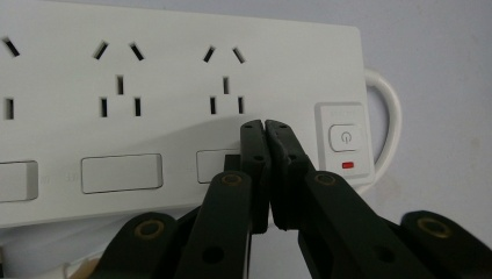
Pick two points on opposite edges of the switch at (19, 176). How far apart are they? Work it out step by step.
True size ≈ 1.4 cm
Endpoints: (19, 162), (19, 200)
Size in the image = 200 - 162 = 38 px
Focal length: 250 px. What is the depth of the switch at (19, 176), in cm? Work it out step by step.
Distance = focal length × true size / size in the image = 250 × 1.4 / 38 = 9.2 cm
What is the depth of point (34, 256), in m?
0.110
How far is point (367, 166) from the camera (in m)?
0.129
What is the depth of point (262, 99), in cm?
11.8
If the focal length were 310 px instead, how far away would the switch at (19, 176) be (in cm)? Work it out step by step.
Distance = focal length × true size / size in the image = 310 × 1.4 / 38 = 11.4 cm
